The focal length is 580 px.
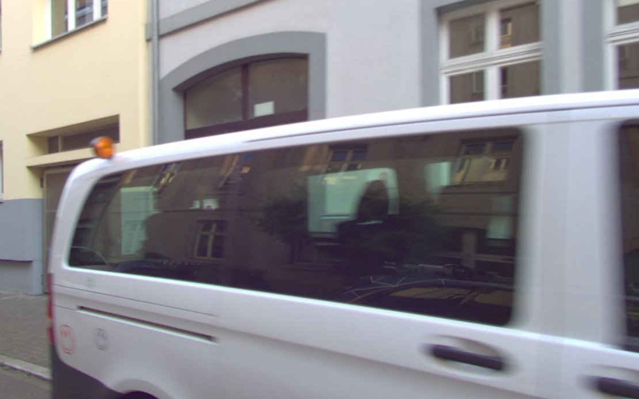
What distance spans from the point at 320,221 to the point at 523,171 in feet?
2.20

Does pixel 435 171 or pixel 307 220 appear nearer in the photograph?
pixel 435 171

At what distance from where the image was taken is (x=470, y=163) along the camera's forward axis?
72.3 inches

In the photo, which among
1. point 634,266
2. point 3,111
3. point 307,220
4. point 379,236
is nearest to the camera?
point 634,266

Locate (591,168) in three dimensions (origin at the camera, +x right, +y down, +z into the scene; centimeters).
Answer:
(72, -8, 165)

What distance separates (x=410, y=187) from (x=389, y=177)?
0.08 meters

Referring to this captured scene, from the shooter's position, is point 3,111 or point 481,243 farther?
point 3,111

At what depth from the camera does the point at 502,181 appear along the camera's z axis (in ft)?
5.85

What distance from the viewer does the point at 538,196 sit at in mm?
1697

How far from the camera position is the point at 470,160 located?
1912 millimetres

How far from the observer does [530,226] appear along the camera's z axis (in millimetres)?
1728

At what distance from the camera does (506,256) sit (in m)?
1.74

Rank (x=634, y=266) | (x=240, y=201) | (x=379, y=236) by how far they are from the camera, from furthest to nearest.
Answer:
1. (x=240, y=201)
2. (x=379, y=236)
3. (x=634, y=266)

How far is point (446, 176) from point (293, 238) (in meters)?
0.62

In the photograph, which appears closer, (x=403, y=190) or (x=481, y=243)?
(x=481, y=243)

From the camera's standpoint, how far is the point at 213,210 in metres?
2.36

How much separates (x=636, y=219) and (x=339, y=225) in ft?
2.80

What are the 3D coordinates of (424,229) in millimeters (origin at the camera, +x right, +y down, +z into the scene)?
(325, 91, 1857)

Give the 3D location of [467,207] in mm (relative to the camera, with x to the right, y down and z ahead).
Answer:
(440, 25, 1807)

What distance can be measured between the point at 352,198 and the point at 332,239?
0.53ft

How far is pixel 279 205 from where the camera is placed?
7.32 ft

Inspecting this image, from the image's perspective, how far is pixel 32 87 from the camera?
9.95 metres

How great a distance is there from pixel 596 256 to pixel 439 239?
419mm
